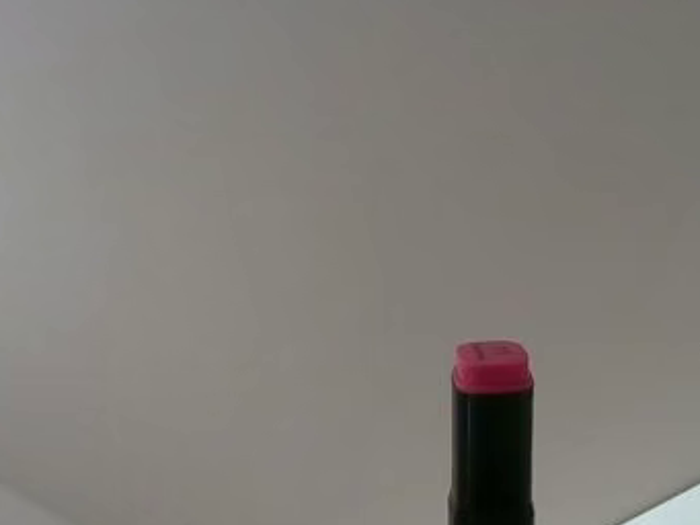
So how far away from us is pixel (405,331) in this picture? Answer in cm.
45.3 cm.
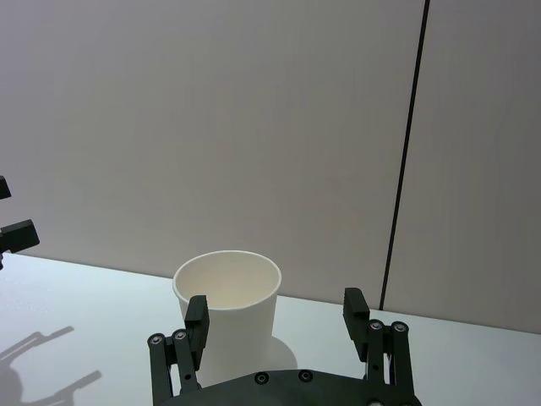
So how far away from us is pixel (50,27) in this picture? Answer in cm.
38.4 cm.
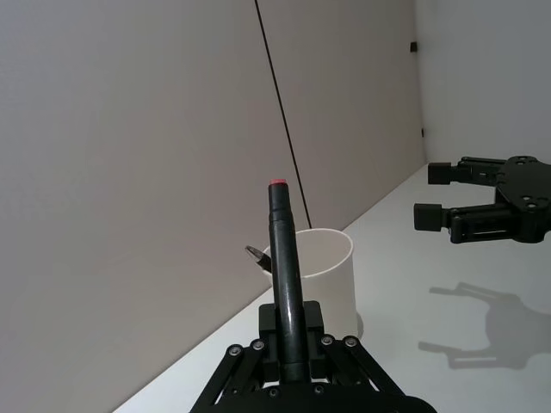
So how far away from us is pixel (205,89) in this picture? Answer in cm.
38.7 cm.
